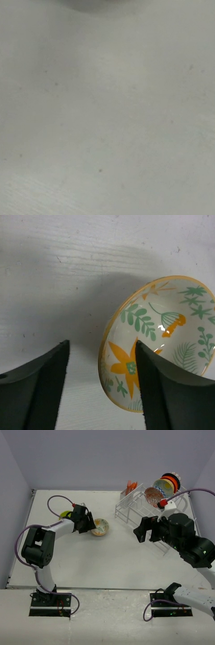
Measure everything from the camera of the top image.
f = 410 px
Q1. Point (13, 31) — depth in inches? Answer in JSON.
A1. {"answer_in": 21.9}

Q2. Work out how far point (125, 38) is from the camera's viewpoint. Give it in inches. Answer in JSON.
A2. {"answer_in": 20.0}

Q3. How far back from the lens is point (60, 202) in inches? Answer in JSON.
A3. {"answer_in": 19.6}

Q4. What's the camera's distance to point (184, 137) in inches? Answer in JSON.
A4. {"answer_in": 18.4}

